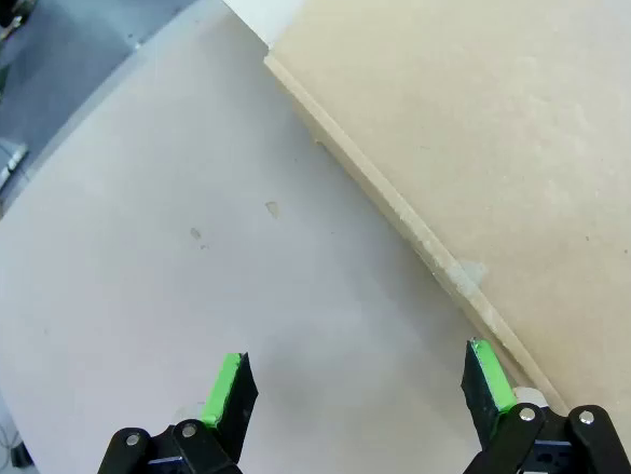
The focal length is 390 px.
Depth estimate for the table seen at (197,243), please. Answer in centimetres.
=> 27.1
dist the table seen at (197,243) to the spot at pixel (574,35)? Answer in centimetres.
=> 25.9
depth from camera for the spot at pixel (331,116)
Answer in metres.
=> 0.148
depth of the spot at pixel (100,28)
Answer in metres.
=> 1.484
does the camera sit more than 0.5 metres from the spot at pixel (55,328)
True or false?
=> False
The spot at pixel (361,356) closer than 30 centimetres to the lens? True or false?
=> True
